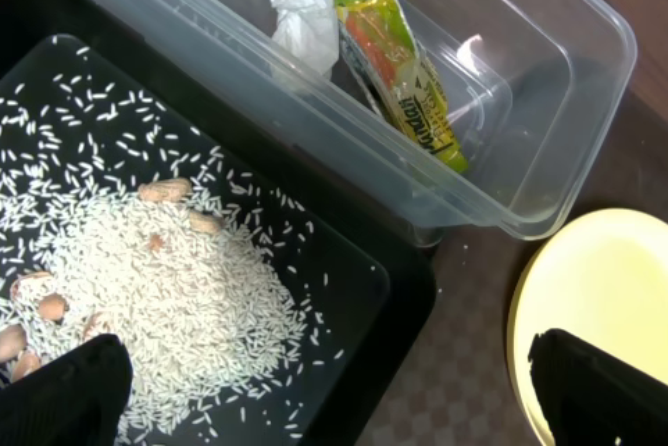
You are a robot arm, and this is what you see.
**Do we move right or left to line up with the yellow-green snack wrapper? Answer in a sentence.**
To grasp the yellow-green snack wrapper, the jaws have to slide right.

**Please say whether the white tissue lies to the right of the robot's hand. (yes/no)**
No

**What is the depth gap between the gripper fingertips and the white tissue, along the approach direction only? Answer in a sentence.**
The axial distance from the jaws to the white tissue is 19.4cm.

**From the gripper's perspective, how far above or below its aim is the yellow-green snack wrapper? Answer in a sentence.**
On the wrist cam picture, the yellow-green snack wrapper is away from where the fingers aim, vertically, by 2.0cm up.

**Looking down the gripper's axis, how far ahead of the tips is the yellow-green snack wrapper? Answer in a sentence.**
Looking down the gripper's axis, the fingertips are behind the yellow-green snack wrapper by 21.3cm.

